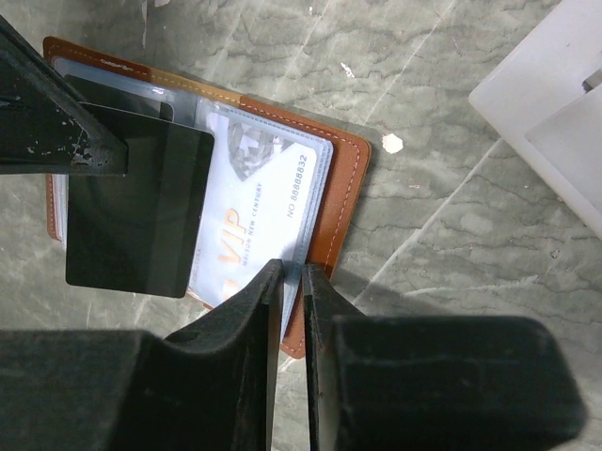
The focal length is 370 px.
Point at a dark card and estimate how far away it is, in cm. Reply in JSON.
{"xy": [133, 225], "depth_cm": 16.2}
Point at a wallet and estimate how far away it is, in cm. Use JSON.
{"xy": [352, 149], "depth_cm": 13.1}
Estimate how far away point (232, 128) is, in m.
0.146
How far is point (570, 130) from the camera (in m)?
0.075
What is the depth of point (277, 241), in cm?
15.0
